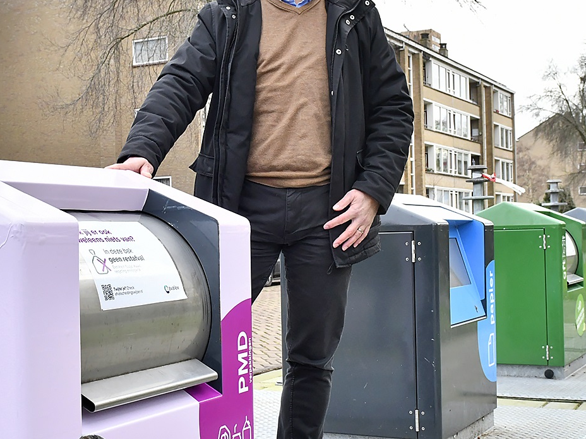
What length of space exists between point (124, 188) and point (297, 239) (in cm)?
90

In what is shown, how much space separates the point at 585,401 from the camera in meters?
6.33

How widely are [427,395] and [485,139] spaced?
68.7 m

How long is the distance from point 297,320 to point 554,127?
60737 mm

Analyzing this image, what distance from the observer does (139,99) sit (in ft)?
87.6

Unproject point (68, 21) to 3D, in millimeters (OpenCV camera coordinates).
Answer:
(-8756, -7722, 36856)

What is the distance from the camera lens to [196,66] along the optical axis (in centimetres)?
333

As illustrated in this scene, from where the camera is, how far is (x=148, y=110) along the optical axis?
3111mm

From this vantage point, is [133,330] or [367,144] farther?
[367,144]

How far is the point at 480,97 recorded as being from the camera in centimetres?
7166

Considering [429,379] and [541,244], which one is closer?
[429,379]

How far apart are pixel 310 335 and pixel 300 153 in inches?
25.8

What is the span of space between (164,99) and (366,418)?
2.26m

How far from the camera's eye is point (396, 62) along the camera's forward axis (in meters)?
3.82

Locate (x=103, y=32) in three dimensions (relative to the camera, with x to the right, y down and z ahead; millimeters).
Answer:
(-4153, -4081, 20708)

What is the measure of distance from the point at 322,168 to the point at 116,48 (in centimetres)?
1858

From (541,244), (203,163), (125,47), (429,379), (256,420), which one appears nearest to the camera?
(203,163)

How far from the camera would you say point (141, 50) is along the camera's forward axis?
3531cm

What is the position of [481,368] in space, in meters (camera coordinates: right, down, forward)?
(1.02, 0.81, 5.22)

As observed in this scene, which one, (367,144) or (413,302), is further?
(413,302)

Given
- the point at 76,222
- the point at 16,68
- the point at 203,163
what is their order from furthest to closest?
the point at 16,68 → the point at 203,163 → the point at 76,222

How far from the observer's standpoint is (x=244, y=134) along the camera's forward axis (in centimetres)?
332

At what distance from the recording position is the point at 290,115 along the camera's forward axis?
337 cm
